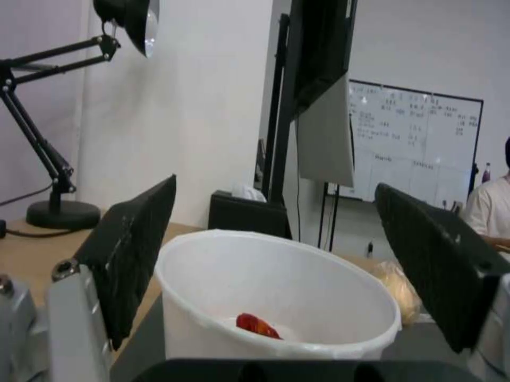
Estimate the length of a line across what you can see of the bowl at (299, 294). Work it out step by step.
Real size ≈ 20.2 cm
Opposite edges: (161, 294), (390, 295)
Size in pixels = √((390 - 161)² + (295 - 294)²) = 229 px
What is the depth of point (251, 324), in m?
0.288
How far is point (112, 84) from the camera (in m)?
0.761
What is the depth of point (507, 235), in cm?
170.7
